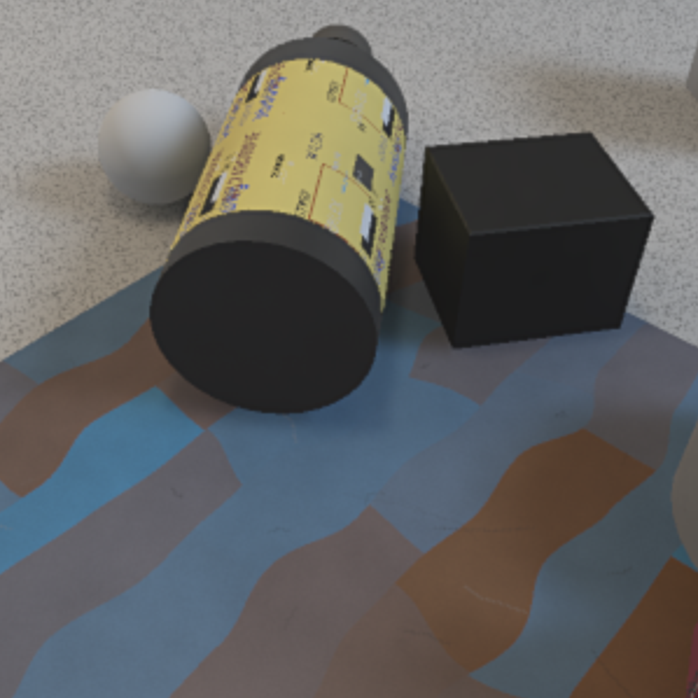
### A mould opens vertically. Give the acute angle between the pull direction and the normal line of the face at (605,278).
90 degrees

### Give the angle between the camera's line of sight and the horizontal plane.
43 degrees

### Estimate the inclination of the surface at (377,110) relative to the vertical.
45 degrees

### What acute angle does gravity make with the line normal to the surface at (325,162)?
21 degrees

